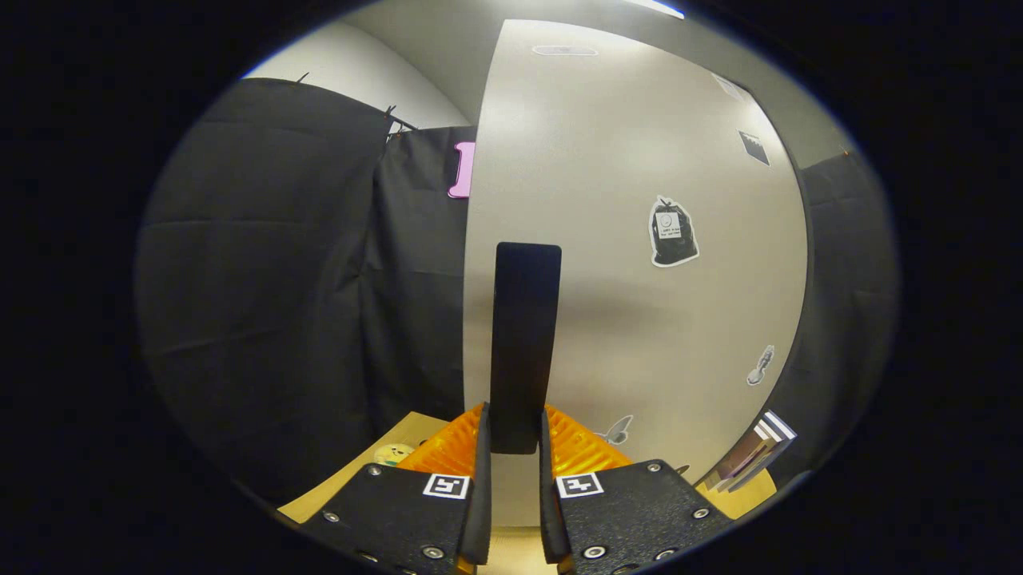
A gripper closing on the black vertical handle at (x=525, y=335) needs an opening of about 2.9 centimeters.
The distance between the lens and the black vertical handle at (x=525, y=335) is 12.5 centimeters.
